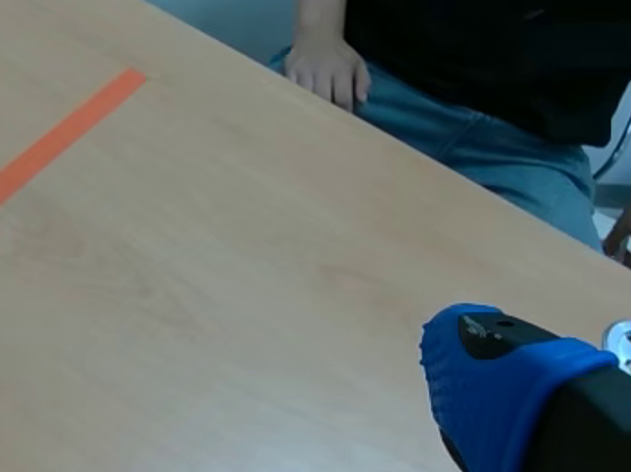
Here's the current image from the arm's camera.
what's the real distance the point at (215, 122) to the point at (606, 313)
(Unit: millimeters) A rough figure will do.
366

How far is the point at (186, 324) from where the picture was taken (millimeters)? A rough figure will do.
454

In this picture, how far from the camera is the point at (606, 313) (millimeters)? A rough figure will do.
621

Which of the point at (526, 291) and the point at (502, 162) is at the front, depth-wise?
point at (526, 291)

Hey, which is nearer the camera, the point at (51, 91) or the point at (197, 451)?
point at (197, 451)

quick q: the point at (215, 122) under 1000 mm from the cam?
Yes

